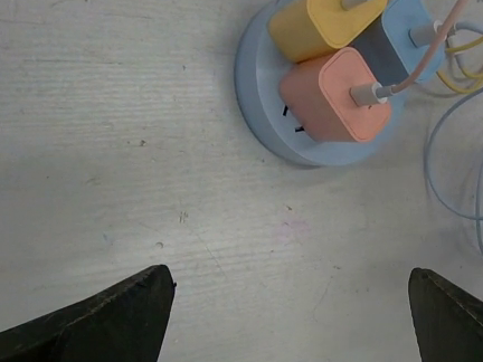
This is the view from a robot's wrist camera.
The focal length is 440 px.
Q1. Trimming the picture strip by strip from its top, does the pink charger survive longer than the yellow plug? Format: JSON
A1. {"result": "yes"}

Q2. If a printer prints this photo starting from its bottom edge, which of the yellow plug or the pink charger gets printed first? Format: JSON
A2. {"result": "the pink charger"}

